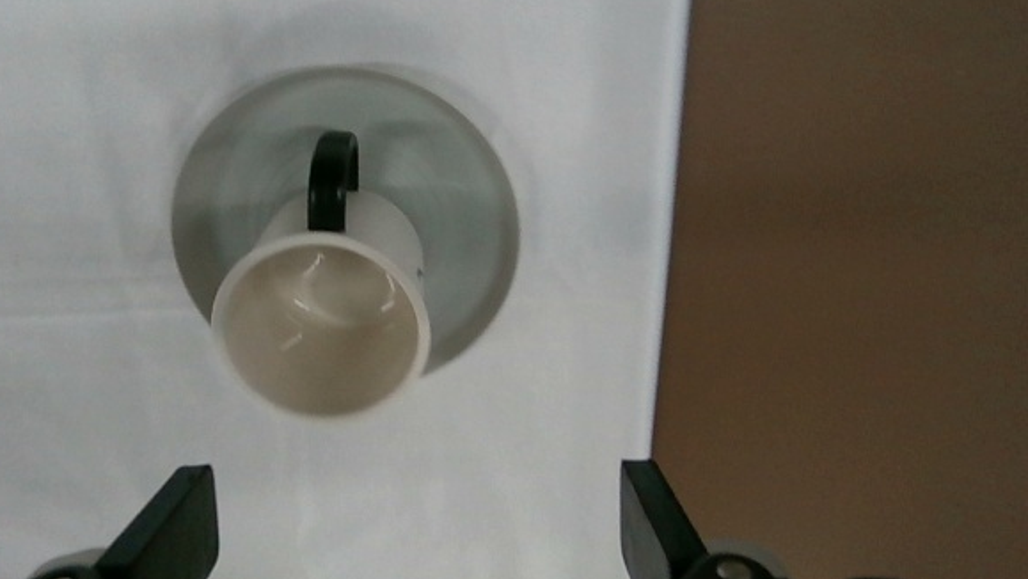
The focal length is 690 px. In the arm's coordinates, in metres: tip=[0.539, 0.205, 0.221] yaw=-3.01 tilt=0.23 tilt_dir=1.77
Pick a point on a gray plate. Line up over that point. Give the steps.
Gray plate: pixel (427, 158)
Where the gripper would land: (433, 202)
Error right in the image: about -0.002 m
Error up in the image: about 0.023 m
Image right, in the arm's axes = (cos(yaw), sin(yaw)) = (cos(-3.01), sin(-3.01)) = (-0.991, -0.131)
Image up, in the arm's axes = (-sin(yaw), cos(yaw)) = (0.131, -0.991)
Move = error right * image right + error up * image up = -0.002 * (-0.991, -0.131) + 0.023 * (0.131, -0.991) = (0.005, -0.023) m
Goal = tip + move = (0.539, 0.205) + (0.005, -0.023) = (0.544, 0.182) m
Length of the move = sqrt(0.005^2 + (-0.023)^2) = 0.024 m
Lined up before the move (within 0.02 m)? 0.024 >= 0.02, so no
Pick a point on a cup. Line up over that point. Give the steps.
Cup: pixel (320, 315)
Where the gripper would land: (433, 202)
Error right in the image: about -0.064 m
Error up in the image: about -0.067 m
Image right, in the arm's axes = (cos(yaw), sin(yaw)) = (cos(-3.01), sin(-3.01)) = (-0.991, -0.131)
Image up, in the arm's axes = (-sin(yaw), cos(yaw)) = (0.131, -0.991)
Move = error right * image right + error up * image up = -0.064 * (-0.991, -0.131) + (-0.067) * (0.131, -0.991) = (0.055, 0.075) m
Goal = tip + move = (0.539, 0.205) + (0.055, 0.075) = (0.594, 0.280) m
Length of the move = sqrt(0.055^2 + 0.075^2) = 0.093 m
Lined up before the move (within 0.02 m)? 0.093 >= 0.02, so no
